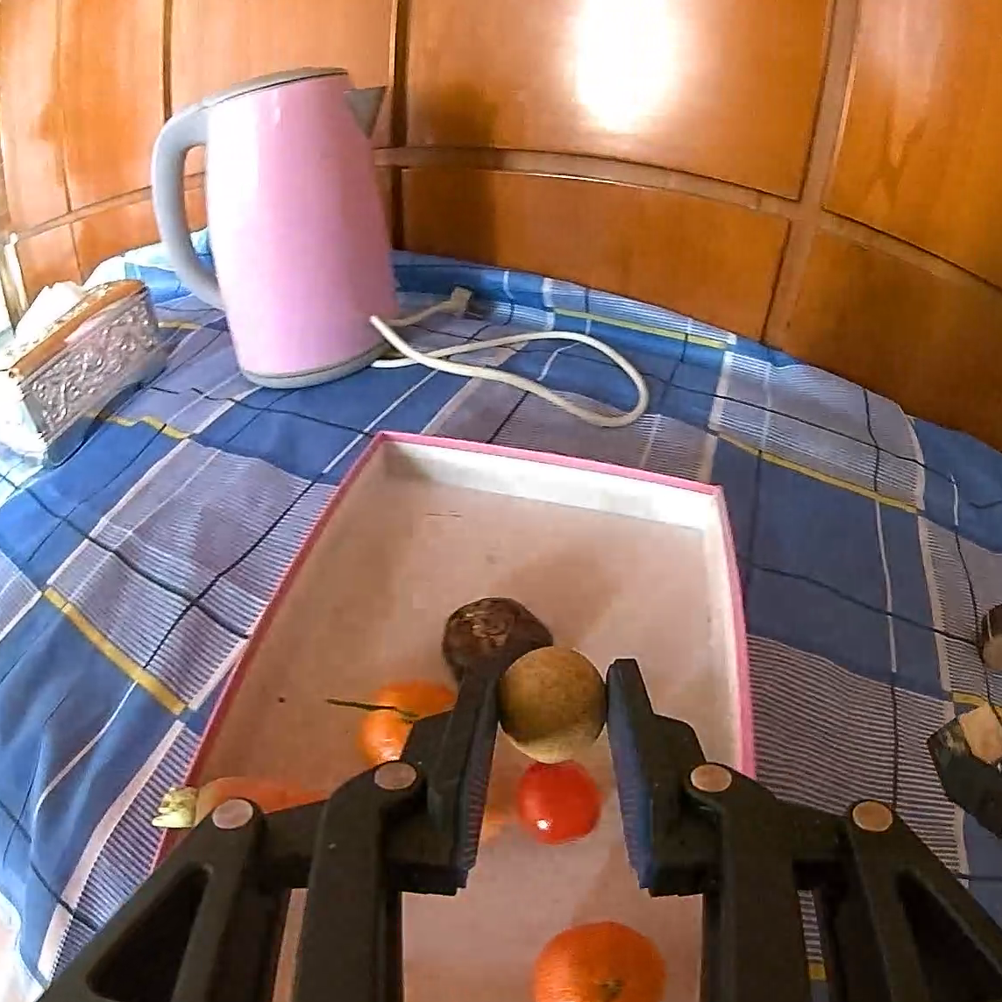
the blue checked bedsheet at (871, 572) depth from viewpoint: 290 mm
distance camera to the tan round fruit at (550, 690): 114 mm
grip width for the tan round fruit at (550, 690): 25 mm
depth of the orange at (599, 979): 109 mm
